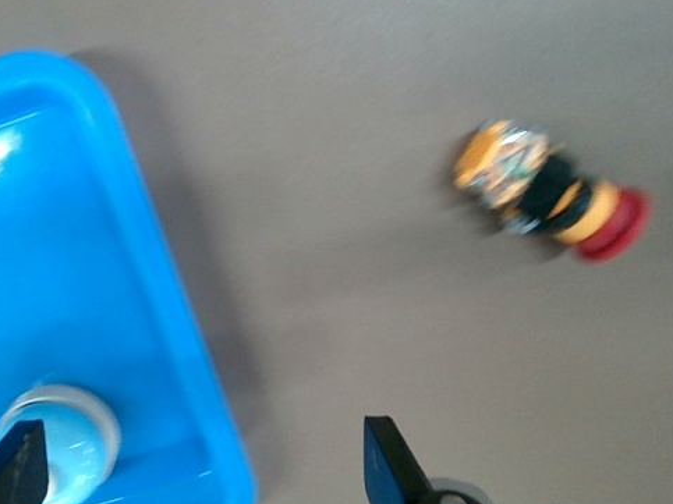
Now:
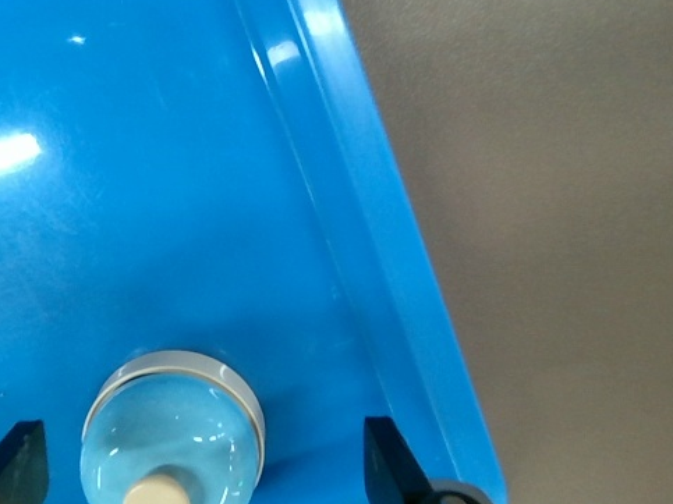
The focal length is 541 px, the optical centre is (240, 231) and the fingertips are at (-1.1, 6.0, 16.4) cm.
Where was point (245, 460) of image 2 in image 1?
[101, 457]
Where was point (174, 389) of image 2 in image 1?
[55, 411]
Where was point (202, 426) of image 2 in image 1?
[72, 437]
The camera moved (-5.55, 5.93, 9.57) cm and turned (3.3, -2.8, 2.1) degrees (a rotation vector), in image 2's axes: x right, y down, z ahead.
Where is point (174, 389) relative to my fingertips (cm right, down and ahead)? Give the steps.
Match in image 1: (55, 411)
Lens distortion: small
Without the rotation = (55, 411) rotated by (-3.3, 2.8, -2.1) degrees = (88, 450)
Disparity in x = 88 − 174 = -86 px
Pixels from centre = 88 − 240 = -152 px
Depth = (focal length × move right − pixels from centre × move ahead) ÷ disparity = (541 × (-5.55) − (-152) × 9.57) ÷ (-86) = (-3002.55 − (-1454.64)) ÷ (-86) = -1547.91 ÷ (-86) = 18.0 cm
Right of the camera = (x − centre x) × depth ÷ focal length = (174 − 240) × 18.0 ÷ 541 = -2.2 cm
Down from the camera = (y − centre y) × depth ÷ focal length = (389 − 231) × 18.0 ÷ 541 = 5.3 cm
Offset = (right, down, depth) − fingertips = (-2.2, 5.3, 18.0) − (-1.1, 6.0, 16.4) = (-1.1, -0.7, 1.6) cm
Is that point where the fingertips would close? no
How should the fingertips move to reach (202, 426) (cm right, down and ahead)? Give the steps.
Match in image 1: (72, 437)
Lens distortion: small
Without the rotation = (72, 437) rotated by (-3.3, 2.8, -2.1) degrees = (105, 476)
Disparity in x = 105 − 202 = -97 px
Pixels from centre = 105 − 240 = -135 px
Depth = (focal length × move right − pixels from centre × move ahead) ÷ disparity = (541 × (-5.55) − (-135) × 9.57) ÷ (-97) = (-3002.55 − (-1291.95)) ÷ (-97) = -1710.6 ÷ (-97) = 17.6 cm
Right of the camera = (x − centre x) × depth ÷ focal length = (202 − 240) × 17.6 ÷ 541 = -1.2 cm
Down from the camera = (y − centre y) × depth ÷ focal length = (426 − 231) × 17.6 ÷ 541 = 6.3 cm
Offset = (right, down, depth) − fingertips = (-1.2, 6.3, 17.6) − (-1.1, 6.0, 16.4) = (-0.1, 0.3, 1.2) cm
Is that point where the fingertips would close? maybe
